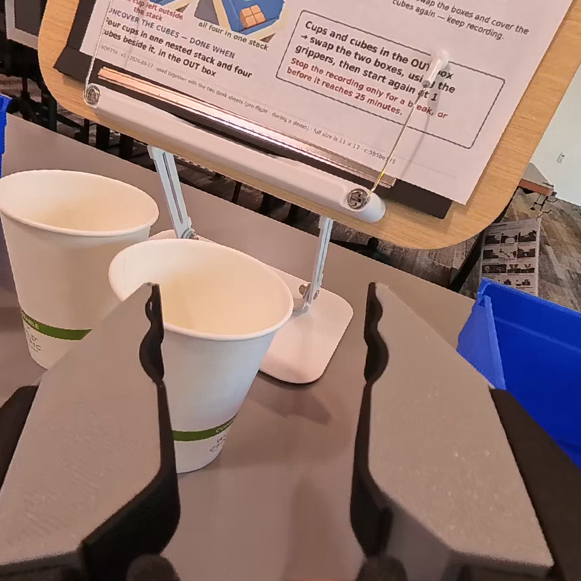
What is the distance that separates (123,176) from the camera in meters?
0.612

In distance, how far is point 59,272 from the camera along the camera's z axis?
23.8cm

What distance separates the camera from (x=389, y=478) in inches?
2.77

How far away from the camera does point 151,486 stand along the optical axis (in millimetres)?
67

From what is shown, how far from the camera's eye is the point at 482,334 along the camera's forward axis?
294mm

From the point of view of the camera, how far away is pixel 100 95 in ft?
0.981

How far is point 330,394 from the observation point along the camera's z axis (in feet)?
1.132

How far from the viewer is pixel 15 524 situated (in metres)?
0.060
